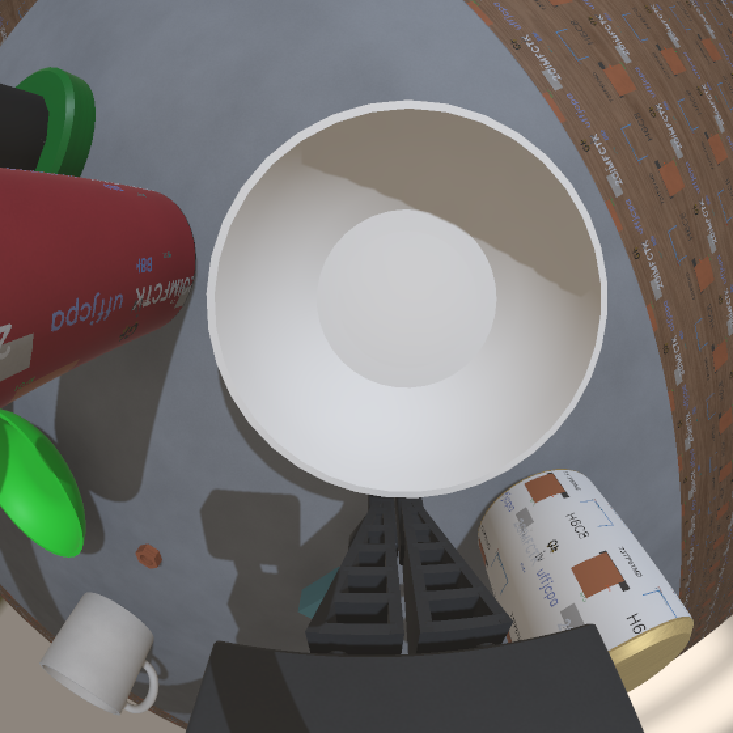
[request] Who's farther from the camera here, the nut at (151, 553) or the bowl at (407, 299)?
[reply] The nut.
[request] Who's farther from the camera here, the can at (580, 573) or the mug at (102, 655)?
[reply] The mug.
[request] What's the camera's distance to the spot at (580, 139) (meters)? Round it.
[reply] 0.72 m.
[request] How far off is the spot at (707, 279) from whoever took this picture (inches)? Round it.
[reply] 32 in.
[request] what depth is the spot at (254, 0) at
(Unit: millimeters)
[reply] 100 mm.
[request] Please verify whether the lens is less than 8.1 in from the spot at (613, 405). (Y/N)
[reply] Y.
